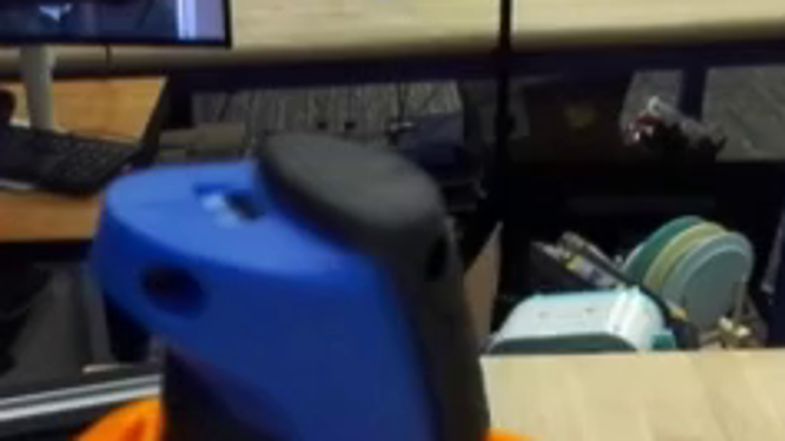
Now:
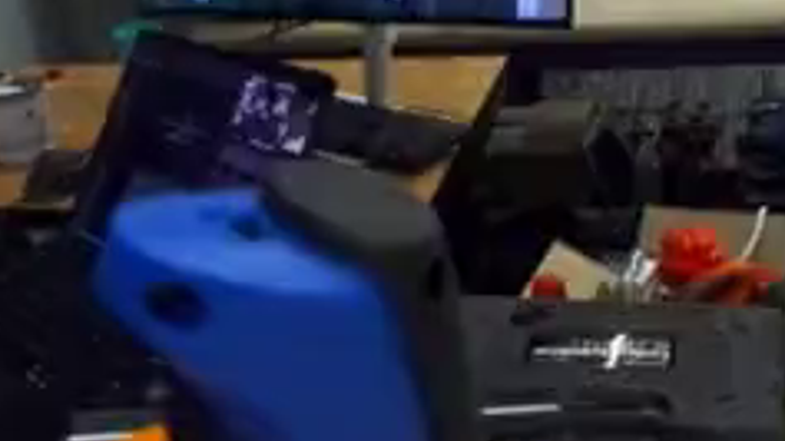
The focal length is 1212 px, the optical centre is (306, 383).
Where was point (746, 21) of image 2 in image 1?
[385, 42]
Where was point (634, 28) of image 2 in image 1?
[284, 49]
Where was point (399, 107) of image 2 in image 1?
[64, 131]
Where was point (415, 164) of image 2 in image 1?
[86, 186]
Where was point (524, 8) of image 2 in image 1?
[184, 28]
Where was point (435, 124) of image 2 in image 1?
[105, 145]
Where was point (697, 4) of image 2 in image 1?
[338, 27]
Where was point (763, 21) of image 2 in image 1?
[400, 42]
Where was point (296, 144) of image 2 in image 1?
out of view
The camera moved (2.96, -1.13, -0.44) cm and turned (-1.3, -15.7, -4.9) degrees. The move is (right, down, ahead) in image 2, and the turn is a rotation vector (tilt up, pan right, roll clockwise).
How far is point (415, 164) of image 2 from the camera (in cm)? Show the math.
Same point in image 1: (86, 186)
Lens distortion: small
With the camera's turn undone = (86, 186) rotated by (1.3, 15.7, 4.9) degrees = (439, 156)
Disparity in x = 439 - 415 = 24 px
Pixels from centre = 439 - 306 = 133 px
Depth = (focal length * move right - pixels from centre * move ahead) / disparity = (1212 * 2.96 - 133 * (-0.44)) / 24 = (3587.52 - (-58.52)) / 24 = 3646.04 / 24 = 151.9 cm
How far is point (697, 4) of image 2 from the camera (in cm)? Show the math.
Same point in image 1: (338, 27)
Lens distortion: small
With the camera's turn undone = (338, 27) rotated by (1.3, 15.7, 4.9) degrees = (717, -3)
Disparity in x = 717 - 697 = 20 px
Pixels from centre = 717 - 306 = 411 px
Depth = (focal length * move right - pixels from centre * move ahead) / disparity = (1212 * 2.96 - 411 * (-0.44)) / 20 = (3587.52 - (-180.84)) / 20 = 3768.36 / 20 = 188.4 cm
